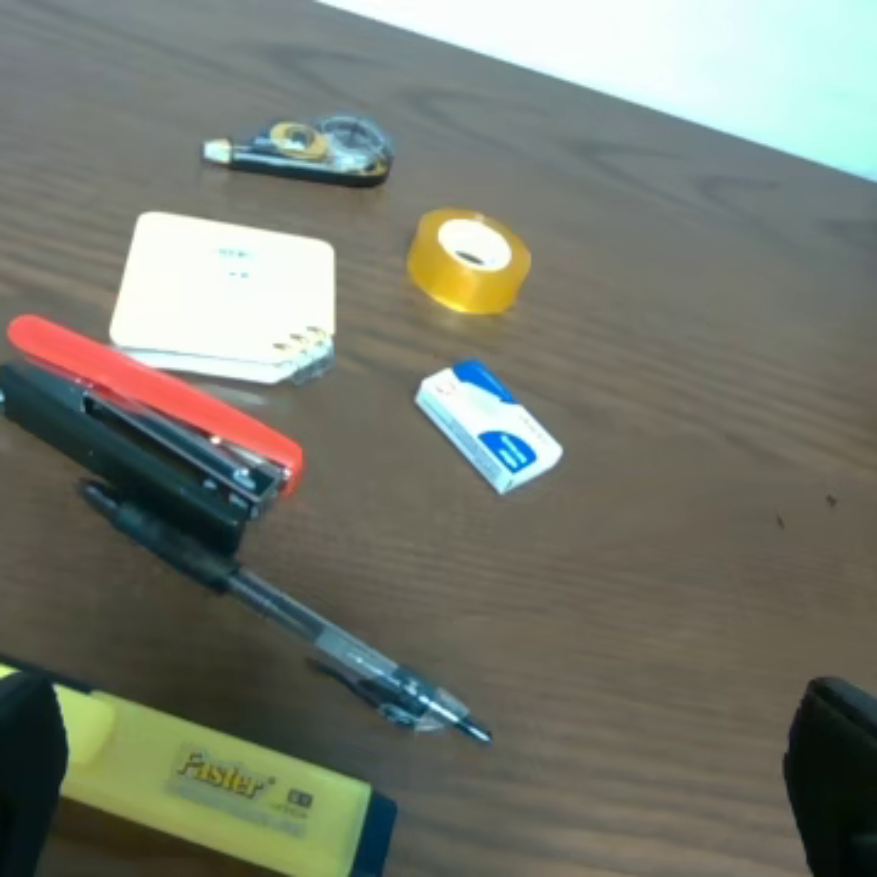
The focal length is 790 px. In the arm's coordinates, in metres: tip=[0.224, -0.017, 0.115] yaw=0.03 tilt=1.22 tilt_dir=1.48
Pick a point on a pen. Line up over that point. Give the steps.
Pen: pixel (417, 705)
Where the gripper would land: below the image
Error right in the image ≈ 0.038 m
Error up in the image ≈ 0.058 m
Image right, in the arm's axes = (cos(yaw), sin(yaw)) = (cos(0.03), sin(0.03)) = (1.000, 0.030)
Image up, in the arm's axes = (-sin(yaw), cos(yaw)) = (-0.030, 1.000)
Move = error right * image right + error up * image up = 0.038 * (1.000, 0.030) + 0.058 * (-0.030, 1.000) = (0.036, 0.059) m
New position = tip + move = (0.224, -0.017) + (0.036, 0.059) = (0.260, 0.042) m
Distance to move = sqrt(0.036^2 + 0.059^2) = 0.069 m
Lined up already (within 0.02 m)? 0.069 >= 0.02, so no
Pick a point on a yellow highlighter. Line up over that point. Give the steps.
Yellow highlighter: pixel (162, 771)
Where the gripper would land: below the image
Error right in the image ≈ -0.028 m
Error up in the image ≈ 0.029 m
Image right, in the arm's axes = (cos(yaw), sin(yaw)) = (cos(0.03), sin(0.03)) = (1.000, 0.030)
Image up, in the arm's axes = (-sin(yaw), cos(yaw)) = (-0.030, 1.000)
Move = error right * image right + error up * image up = -0.028 * (1.000, 0.030) + 0.029 * (-0.030, 1.000) = (-0.029, 0.028) m
New position = tip + move = (0.224, -0.017) + (-0.029, 0.028) = (0.195, 0.011) m
Distance to move = sqrt((-0.029)^2 + 0.028^2) = 0.040 m
Lined up already (within 0.02 m)? 0.040 >= 0.02, so no
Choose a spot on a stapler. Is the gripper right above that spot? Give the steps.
Stapler: pixel (205, 464)
Where the gripper would land: below the image
Error right in the image ≈ -0.034 m
Error up in the image ≈ 0.119 m
Image right, in the arm's axes = (cos(yaw), sin(yaw)) = (cos(0.03), sin(0.03)) = (1.000, 0.030)
Image up, in the arm's axes = (-sin(yaw), cos(yaw)) = (-0.030, 1.000)
Move = error right * image right + error up * image up = -0.034 * (1.000, 0.030) + 0.119 * (-0.030, 1.000) = (-0.038, 0.118) m
New position = tip + move = (0.224, -0.017) + (-0.038, 0.118) = (0.186, 0.101) m
Distance to move = sqrt((-0.038)^2 + 0.118^2) = 0.124 m
Lined up (within 0.02 m)? 0.124 >= 0.02, so no
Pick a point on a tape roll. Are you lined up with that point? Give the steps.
Tape roll: pixel (471, 259)
Where the gripper would land: below the image
Error right in the image ≈ 0.057 m
Error up in the image ≈ 0.262 m
Image right, in the arm's axes = (cos(yaw), sin(yaw)) = (cos(0.03), sin(0.03)) = (1.000, 0.030)
Image up, in the arm's axes = (-sin(yaw), cos(yaw)) = (-0.030, 1.000)
Move = error right * image right + error up * image up = 0.057 * (1.000, 0.030) + 0.262 * (-0.030, 1.000) = (0.049, 0.264) m
New position = tip + move = (0.224, -0.017) + (0.049, 0.264) = (0.273, 0.247) m
Distance to move = sqrt(0.049^2 + 0.264^2) = 0.269 m
Lined up (within 0.02 m)? 0.269 >= 0.02, so no
